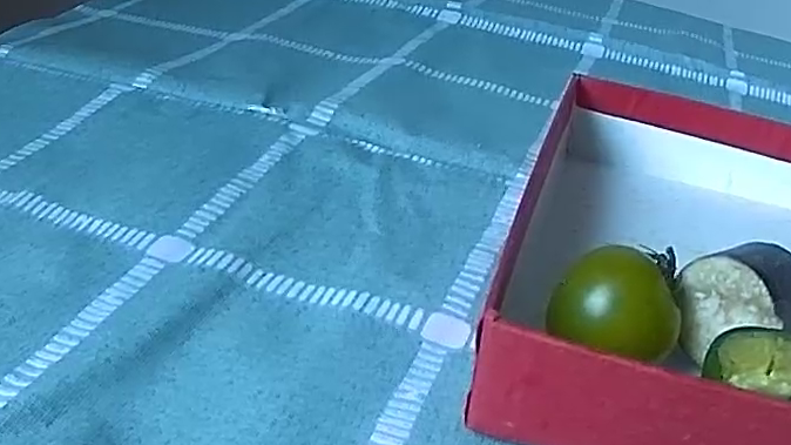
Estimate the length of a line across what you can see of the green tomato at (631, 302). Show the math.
Real size ≈ 3.2 cm
Edges: (557, 284), (679, 314)
Size in pixels = sqrt((679 - 557)^2 + (314 - 284)^2) = 126 px
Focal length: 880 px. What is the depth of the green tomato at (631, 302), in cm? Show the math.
Depth = focal length * real size / size in pixels = 880 * 3.2 / 126 = 22.3 cm
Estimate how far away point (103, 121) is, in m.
0.32
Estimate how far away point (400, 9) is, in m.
0.52
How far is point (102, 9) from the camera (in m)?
0.45
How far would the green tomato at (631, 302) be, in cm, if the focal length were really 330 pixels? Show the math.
Depth = focal length * real size / size in pixels = 330 * 3.2 / 126 = 8.4 cm
